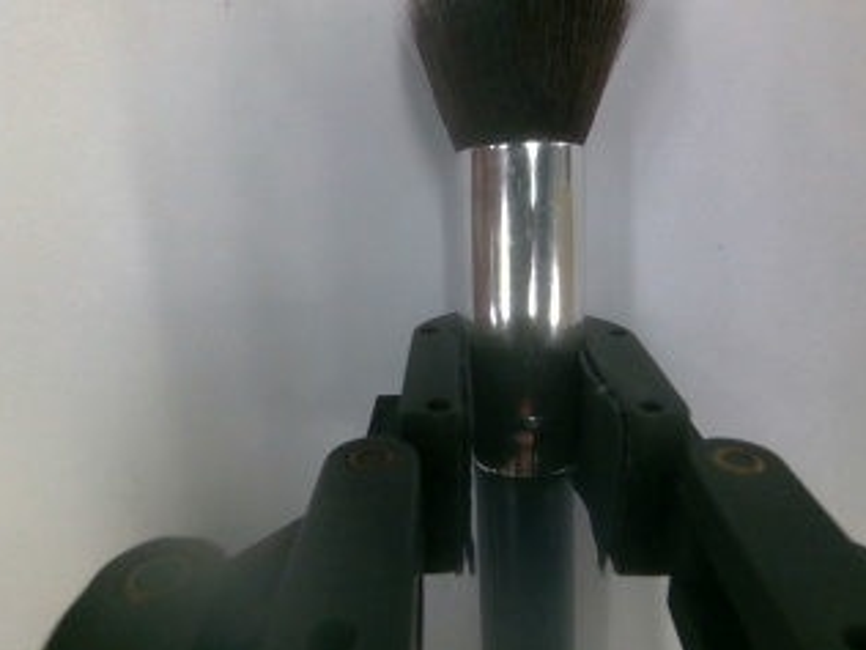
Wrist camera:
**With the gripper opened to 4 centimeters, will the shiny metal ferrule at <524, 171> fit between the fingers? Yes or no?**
yes

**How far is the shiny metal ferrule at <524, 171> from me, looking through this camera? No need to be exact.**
From the viewpoint of this photo, the shiny metal ferrule at <524, 171> is 7 centimeters away.

